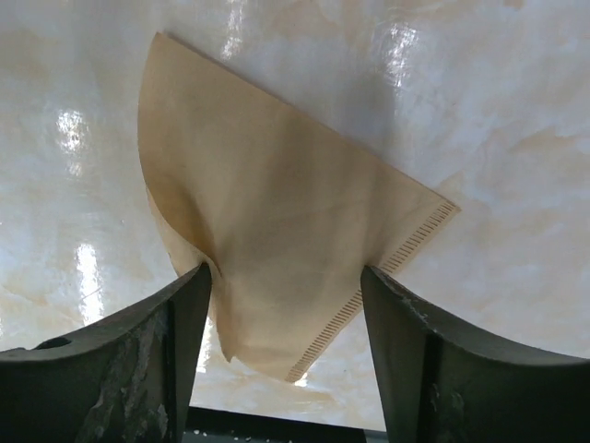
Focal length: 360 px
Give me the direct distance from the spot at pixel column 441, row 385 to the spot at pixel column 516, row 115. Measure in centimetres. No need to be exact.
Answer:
~9 centimetres
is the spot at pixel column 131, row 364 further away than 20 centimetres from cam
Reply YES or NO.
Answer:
NO
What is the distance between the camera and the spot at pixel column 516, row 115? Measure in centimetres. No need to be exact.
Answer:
~12 centimetres
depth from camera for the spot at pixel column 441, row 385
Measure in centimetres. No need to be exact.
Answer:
~7 centimetres
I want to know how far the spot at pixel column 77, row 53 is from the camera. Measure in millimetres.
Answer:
~110 millimetres
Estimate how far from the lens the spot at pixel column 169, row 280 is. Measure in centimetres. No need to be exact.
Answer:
~15 centimetres
